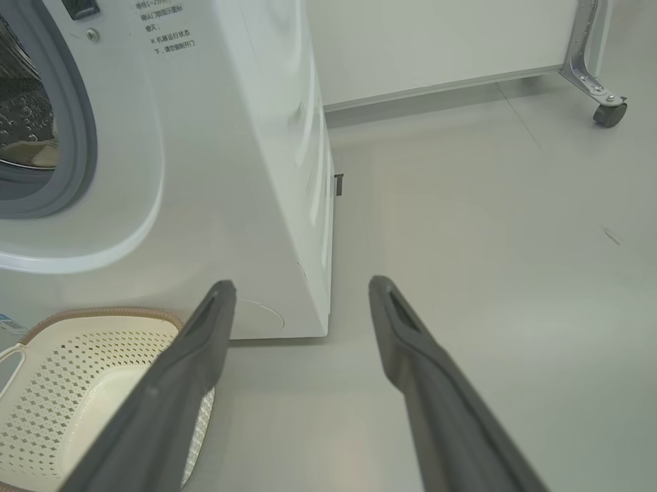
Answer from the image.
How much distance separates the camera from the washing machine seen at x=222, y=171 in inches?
12.0 in

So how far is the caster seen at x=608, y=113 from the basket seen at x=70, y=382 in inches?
47.6 in

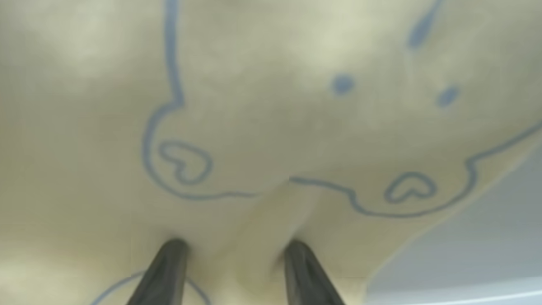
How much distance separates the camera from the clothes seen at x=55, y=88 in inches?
3.3 in

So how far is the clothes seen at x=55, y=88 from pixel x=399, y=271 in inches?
4.3 in

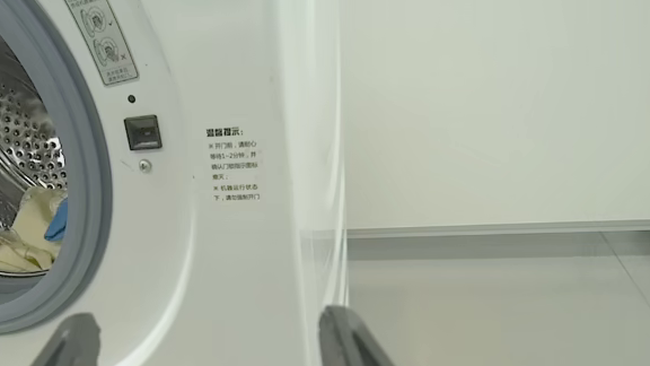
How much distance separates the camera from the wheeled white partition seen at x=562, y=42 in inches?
39.1 in

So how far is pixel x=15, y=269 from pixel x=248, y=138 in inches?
14.2 in

